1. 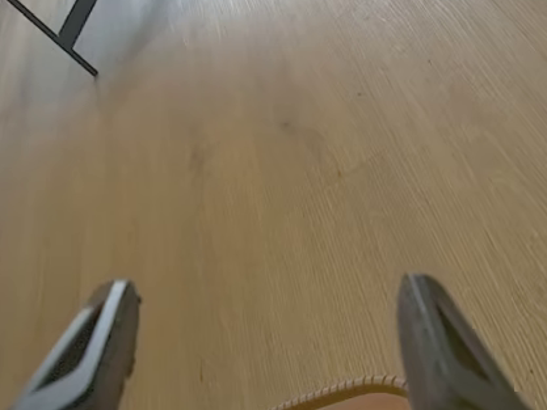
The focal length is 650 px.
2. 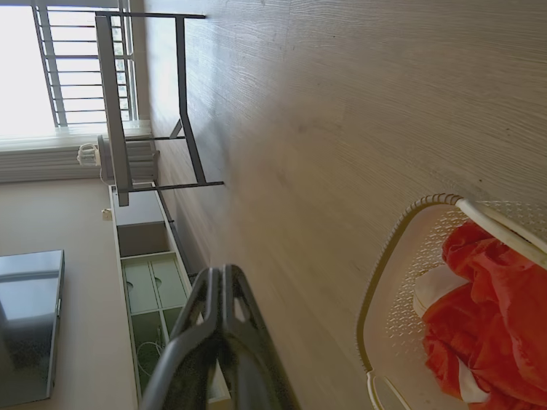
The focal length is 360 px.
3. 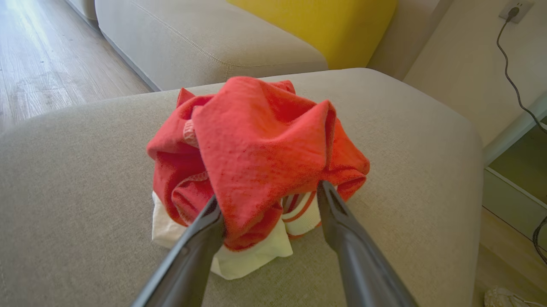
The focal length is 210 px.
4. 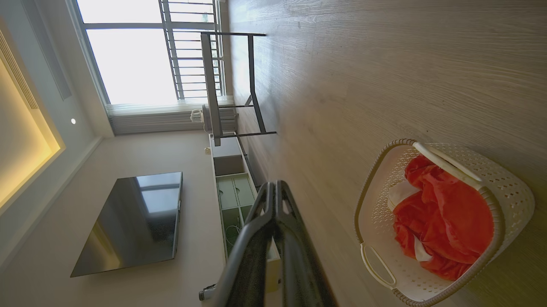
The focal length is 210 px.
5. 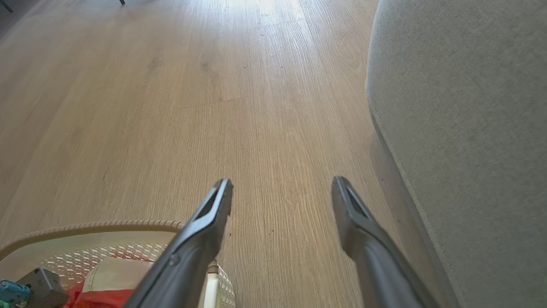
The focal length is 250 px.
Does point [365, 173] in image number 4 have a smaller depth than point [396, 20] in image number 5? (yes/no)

No.

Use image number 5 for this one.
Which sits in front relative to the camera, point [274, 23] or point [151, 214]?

Point [151, 214].

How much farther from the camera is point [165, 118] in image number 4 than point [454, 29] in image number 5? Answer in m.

3.293m.

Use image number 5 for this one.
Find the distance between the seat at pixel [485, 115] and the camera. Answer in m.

Roughly 0.159m.

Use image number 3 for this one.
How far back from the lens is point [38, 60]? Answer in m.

Roughly 0.905m.

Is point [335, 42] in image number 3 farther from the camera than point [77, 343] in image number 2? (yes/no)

No.

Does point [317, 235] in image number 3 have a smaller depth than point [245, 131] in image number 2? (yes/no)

Yes.

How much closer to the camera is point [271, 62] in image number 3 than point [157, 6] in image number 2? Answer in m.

2.053m.

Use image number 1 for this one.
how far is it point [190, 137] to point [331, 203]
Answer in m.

Roughly 0.366m.

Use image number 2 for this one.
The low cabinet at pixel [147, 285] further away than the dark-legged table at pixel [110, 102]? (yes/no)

Yes.

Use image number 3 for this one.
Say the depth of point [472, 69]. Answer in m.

Roughly 0.882m.

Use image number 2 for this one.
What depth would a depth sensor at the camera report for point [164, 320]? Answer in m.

Roughly 1.665m.

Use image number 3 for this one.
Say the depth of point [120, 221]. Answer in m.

Roughly 0.153m.

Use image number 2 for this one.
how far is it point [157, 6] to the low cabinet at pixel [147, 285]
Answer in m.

Roughly 2.074m.

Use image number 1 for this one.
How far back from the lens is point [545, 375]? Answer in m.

Roughly 0.532m.

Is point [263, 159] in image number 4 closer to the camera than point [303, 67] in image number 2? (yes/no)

No.

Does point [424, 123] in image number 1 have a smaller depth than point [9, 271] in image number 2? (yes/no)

Yes.

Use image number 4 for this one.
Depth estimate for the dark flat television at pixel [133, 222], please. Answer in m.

Roughly 1.847m.

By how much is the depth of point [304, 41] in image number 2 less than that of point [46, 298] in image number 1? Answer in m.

0.192m.

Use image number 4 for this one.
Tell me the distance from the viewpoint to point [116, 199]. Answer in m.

Roughly 2.065m.

